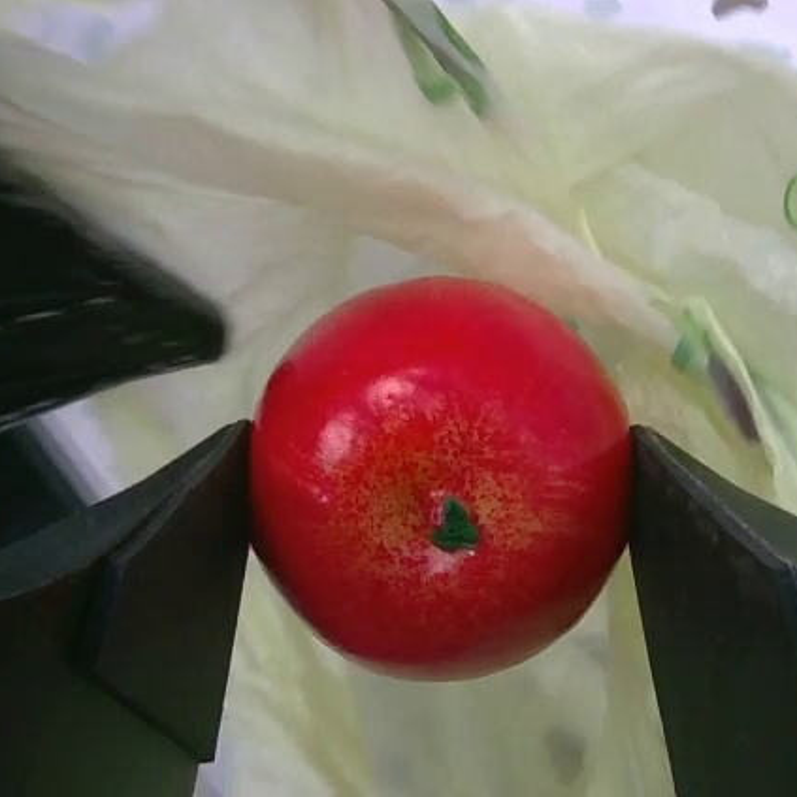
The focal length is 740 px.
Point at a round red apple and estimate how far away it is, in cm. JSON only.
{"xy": [439, 462], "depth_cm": 11.6}
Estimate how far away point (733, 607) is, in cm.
9.0
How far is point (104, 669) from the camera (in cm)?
7.9
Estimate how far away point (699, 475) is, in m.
0.113
